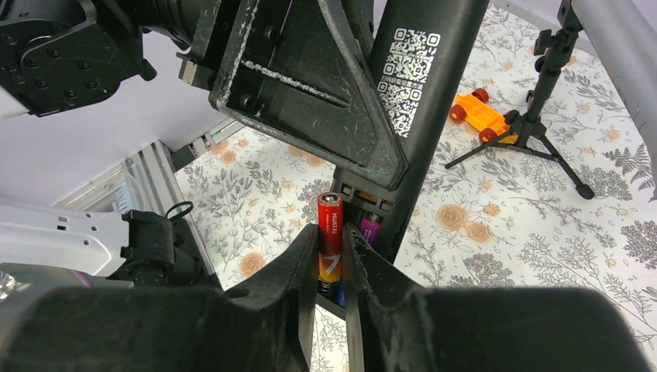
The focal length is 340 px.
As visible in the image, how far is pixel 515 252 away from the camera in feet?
1.424

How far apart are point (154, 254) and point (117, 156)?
14.77 inches

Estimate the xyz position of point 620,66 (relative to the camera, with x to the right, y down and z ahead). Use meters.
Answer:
(0.208, -0.089, 0.238)

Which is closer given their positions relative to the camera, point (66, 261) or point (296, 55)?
point (296, 55)

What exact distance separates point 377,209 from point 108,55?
176mm

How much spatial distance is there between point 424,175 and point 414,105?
2.9cm

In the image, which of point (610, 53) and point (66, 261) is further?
point (66, 261)

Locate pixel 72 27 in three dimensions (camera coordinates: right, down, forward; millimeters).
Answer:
(-139, -87, 178)

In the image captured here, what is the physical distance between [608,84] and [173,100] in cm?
75.5

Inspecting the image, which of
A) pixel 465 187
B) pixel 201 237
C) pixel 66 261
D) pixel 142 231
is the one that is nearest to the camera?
pixel 66 261

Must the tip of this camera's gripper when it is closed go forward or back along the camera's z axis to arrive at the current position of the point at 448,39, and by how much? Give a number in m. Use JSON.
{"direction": "back", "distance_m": 0.025}

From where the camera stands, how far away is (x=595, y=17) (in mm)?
263

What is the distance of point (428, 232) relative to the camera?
1.548 ft

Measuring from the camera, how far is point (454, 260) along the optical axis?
17.61 inches

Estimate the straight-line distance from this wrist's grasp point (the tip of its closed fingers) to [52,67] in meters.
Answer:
0.182

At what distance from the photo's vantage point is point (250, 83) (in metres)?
0.146

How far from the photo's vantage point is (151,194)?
2.044 ft

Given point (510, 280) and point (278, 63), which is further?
point (510, 280)

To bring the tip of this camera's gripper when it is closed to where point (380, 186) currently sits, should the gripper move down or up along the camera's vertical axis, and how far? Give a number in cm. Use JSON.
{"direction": "up", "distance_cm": 2.0}

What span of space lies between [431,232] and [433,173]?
96 mm

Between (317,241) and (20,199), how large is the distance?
76.8 centimetres

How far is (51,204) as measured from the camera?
669 millimetres

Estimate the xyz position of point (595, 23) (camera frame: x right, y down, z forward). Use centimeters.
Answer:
(20.8, -13.1, 26.1)

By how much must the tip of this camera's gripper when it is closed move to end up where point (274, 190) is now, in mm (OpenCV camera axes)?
(-95, -17, 416)

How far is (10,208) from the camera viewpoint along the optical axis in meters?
0.321

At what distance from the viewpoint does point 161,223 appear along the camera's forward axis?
0.444 metres

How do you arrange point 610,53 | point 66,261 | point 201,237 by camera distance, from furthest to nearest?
point 201,237 > point 66,261 > point 610,53
